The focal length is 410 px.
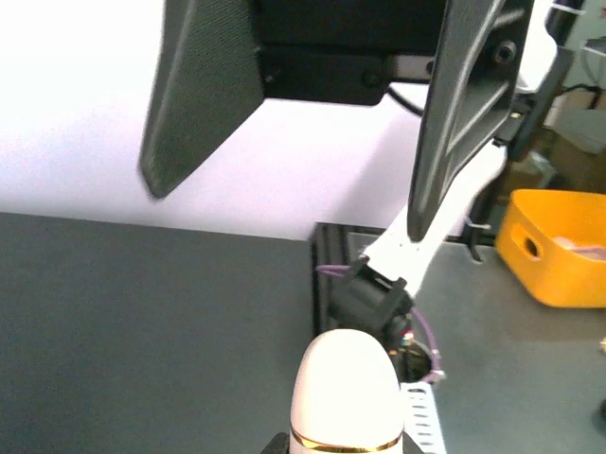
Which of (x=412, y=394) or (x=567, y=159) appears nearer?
(x=412, y=394)

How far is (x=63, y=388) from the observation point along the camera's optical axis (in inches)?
17.90

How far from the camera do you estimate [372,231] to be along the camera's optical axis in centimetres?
76.6

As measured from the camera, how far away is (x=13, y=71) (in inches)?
24.62

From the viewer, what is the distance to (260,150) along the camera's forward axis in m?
0.693

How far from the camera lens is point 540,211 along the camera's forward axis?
2.450ft

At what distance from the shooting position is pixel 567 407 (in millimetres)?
491

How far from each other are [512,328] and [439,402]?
0.655 ft

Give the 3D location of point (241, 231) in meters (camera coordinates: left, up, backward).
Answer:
(0.111, -0.008, -0.782)

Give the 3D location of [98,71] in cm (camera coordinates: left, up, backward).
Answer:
(29.4, 22.5, -62.4)

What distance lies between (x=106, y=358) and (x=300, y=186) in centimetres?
39.5

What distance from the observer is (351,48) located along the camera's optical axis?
151 mm

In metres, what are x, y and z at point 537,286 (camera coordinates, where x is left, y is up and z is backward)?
(-0.387, -0.098, -0.642)

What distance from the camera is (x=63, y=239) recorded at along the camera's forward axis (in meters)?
0.654

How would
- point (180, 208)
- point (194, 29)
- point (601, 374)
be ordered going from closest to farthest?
point (194, 29), point (601, 374), point (180, 208)

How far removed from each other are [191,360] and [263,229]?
32.6cm

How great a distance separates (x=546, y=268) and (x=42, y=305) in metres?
0.717

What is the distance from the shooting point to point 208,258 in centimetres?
65.4

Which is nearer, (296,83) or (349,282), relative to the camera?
(296,83)

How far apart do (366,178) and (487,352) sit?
0.344 m

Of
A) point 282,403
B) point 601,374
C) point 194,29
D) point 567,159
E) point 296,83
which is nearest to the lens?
point 194,29

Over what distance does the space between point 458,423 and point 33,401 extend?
0.457m

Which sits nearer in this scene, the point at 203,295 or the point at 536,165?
the point at 203,295
